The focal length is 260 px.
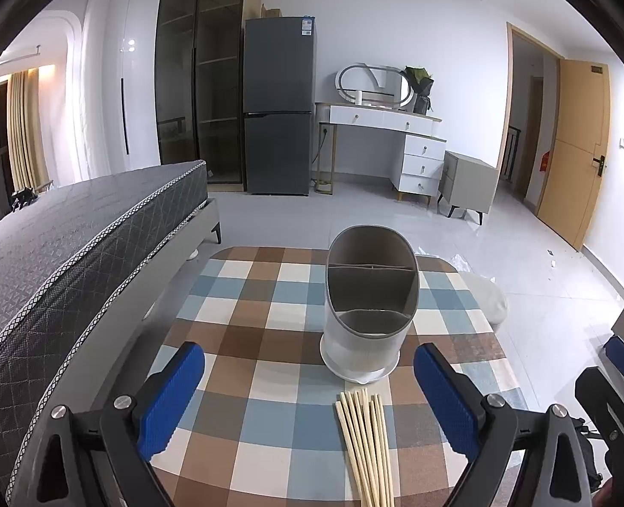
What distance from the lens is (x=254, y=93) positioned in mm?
1578

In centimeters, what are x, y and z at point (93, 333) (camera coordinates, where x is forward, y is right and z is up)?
(46.8, -54.6, -18.5)

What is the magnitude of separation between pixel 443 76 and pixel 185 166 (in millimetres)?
2234

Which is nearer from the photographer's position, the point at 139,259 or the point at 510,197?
the point at 139,259

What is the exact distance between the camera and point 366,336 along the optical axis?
26.9 cm

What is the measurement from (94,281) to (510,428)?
749mm

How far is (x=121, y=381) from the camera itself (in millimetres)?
596

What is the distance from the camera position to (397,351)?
30.6 centimetres

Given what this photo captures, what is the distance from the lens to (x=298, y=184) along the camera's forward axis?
77.76 inches

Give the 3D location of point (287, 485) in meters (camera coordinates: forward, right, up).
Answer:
(0.201, -0.026, -0.248)

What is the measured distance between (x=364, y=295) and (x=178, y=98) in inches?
87.72

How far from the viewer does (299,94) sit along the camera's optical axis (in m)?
1.58

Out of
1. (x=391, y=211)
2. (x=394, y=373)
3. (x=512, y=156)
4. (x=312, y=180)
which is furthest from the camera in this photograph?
(x=512, y=156)

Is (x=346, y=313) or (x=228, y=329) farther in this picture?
(x=228, y=329)

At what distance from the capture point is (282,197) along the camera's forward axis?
1.99 meters

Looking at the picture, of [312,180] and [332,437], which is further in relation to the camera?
[312,180]

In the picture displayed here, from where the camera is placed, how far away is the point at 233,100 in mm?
1713

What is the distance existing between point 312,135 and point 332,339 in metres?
1.78

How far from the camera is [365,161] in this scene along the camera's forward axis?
2.37m

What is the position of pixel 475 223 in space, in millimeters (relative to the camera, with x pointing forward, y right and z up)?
(1822, 1314, 268)

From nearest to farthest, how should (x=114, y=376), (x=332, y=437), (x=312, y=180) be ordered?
(x=332, y=437) → (x=114, y=376) → (x=312, y=180)

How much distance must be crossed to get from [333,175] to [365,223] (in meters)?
0.73

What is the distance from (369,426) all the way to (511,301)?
1.18m
